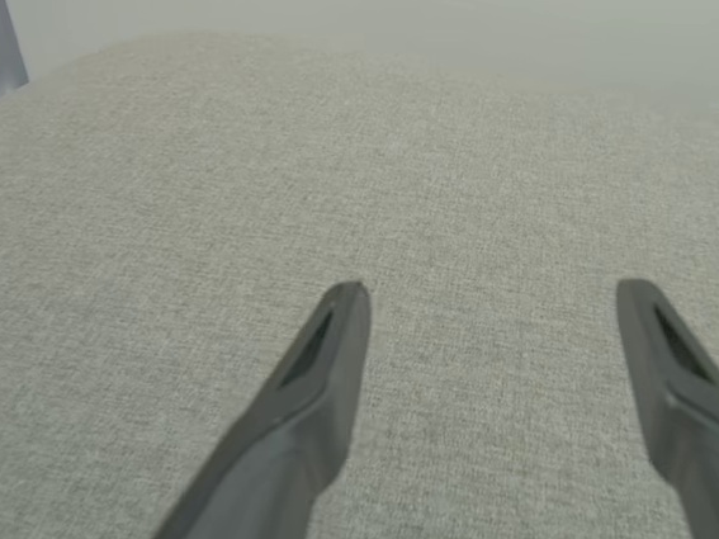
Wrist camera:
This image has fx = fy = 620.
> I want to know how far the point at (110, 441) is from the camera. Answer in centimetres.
20.1 centimetres
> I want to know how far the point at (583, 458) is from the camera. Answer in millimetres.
185 millimetres
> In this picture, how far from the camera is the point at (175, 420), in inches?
8.0 inches
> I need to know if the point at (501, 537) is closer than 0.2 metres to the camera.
yes
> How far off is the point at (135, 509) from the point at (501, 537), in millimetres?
97 millimetres
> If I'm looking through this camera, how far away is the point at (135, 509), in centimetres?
18.7 centimetres
